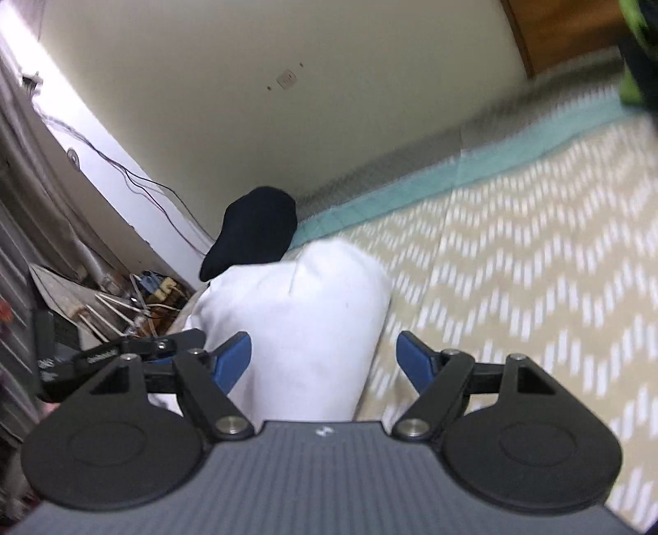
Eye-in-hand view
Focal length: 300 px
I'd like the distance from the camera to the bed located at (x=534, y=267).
I'd estimate 0.153 m.

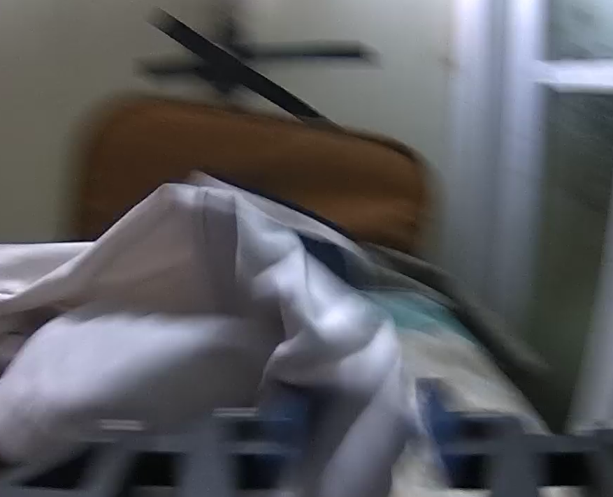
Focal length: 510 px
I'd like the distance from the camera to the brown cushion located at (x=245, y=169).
I'd estimate 0.510 m.

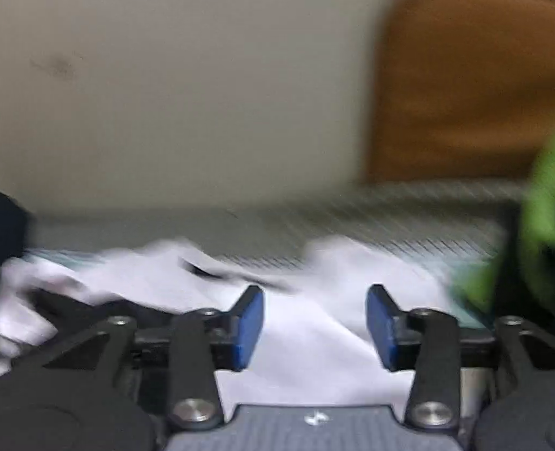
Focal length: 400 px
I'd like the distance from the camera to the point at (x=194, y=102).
I'd estimate 0.359 m.

